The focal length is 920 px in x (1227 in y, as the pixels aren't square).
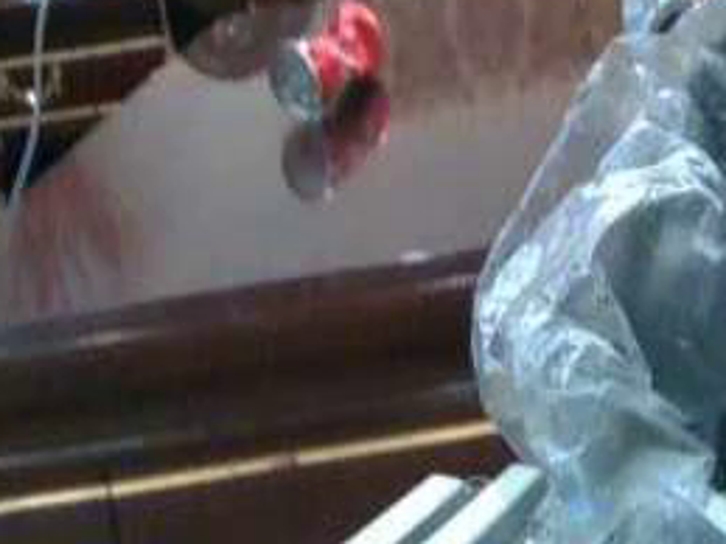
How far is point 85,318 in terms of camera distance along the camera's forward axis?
1.828 ft

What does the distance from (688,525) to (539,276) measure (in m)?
0.039

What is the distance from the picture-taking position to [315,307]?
0.533 metres

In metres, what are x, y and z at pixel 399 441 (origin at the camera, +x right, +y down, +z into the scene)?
(0.026, 0.079, 0.593)

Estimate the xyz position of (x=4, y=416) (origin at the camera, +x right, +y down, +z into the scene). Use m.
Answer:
(-0.212, 0.063, 0.608)

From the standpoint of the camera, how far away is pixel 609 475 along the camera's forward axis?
0.137 metres

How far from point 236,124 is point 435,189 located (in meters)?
0.280

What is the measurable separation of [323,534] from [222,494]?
2.62 inches

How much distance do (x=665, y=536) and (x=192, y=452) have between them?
50.5cm

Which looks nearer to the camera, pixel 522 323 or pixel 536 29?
pixel 522 323

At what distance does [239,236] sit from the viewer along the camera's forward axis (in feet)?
2.001

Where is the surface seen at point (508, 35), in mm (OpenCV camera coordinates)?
(151, -185, 924)

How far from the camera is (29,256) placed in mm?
653

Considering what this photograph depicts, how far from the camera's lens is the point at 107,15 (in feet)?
6.046

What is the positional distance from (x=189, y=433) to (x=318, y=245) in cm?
12.1

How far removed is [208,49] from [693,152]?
1030 mm

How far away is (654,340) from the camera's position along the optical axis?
13.8 centimetres

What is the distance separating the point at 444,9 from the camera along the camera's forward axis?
108.5cm

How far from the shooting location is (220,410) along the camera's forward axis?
0.595 metres
